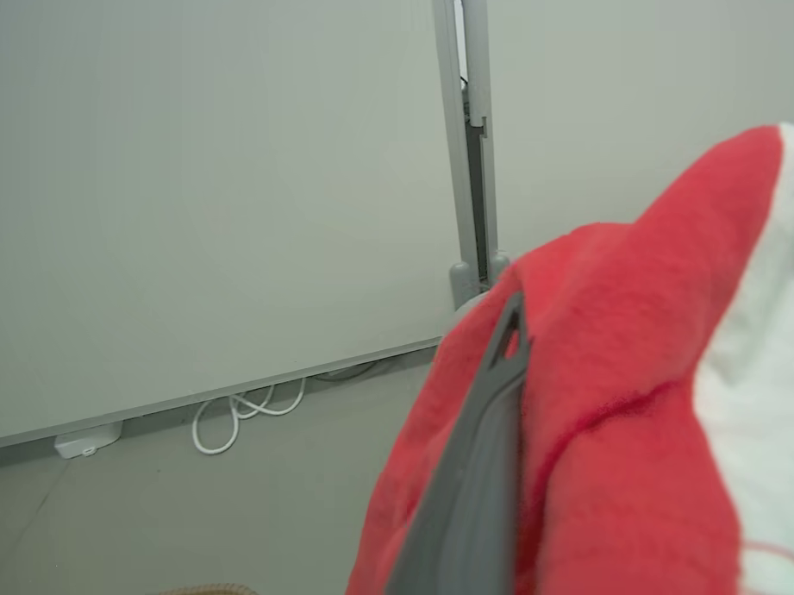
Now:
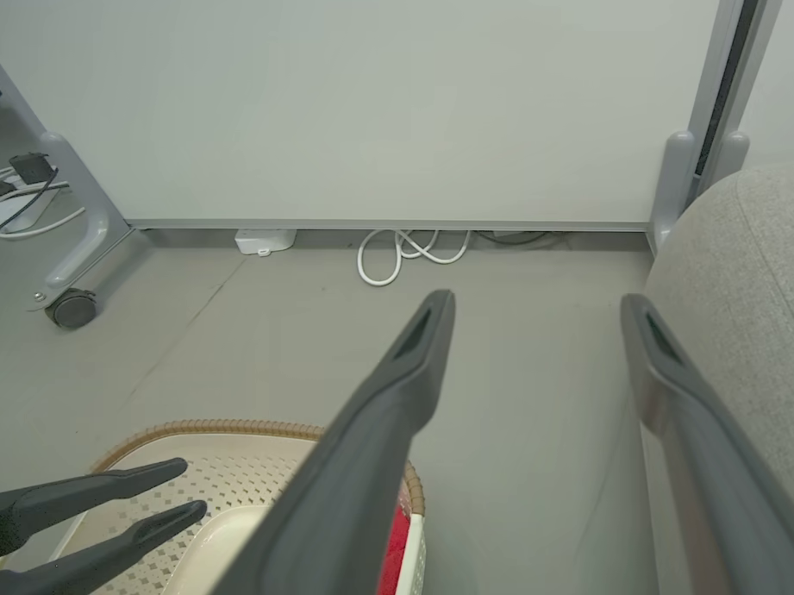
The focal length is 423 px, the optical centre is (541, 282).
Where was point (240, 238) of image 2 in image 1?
[60, 444]
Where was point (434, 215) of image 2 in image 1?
[263, 373]
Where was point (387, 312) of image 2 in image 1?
[229, 476]
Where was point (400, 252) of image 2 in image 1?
[236, 415]
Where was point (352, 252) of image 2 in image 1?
[186, 427]
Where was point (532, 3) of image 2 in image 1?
[310, 201]
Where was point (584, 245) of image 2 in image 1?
[412, 362]
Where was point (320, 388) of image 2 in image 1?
[169, 568]
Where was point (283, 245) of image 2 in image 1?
[109, 439]
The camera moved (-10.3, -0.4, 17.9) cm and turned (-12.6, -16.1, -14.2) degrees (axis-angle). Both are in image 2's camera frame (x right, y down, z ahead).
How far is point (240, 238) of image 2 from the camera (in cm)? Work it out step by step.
Match in image 1: (60, 444)
Lens distortion: too large to triangulate
Depth: about 75.2 cm
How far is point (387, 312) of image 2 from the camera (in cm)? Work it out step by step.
Match in image 1: (229, 476)
Lens distortion: too large to triangulate
Depth: about 67.2 cm
